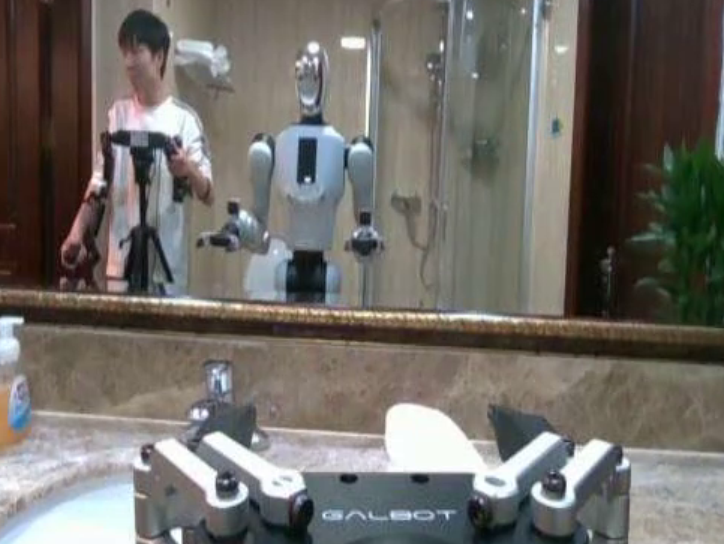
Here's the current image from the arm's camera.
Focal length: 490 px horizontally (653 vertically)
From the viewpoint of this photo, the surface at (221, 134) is 3.21 metres away.
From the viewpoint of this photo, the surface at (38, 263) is 2.20 metres away.
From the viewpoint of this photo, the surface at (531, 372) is 0.89 metres away.
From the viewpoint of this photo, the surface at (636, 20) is 1.80 metres away.
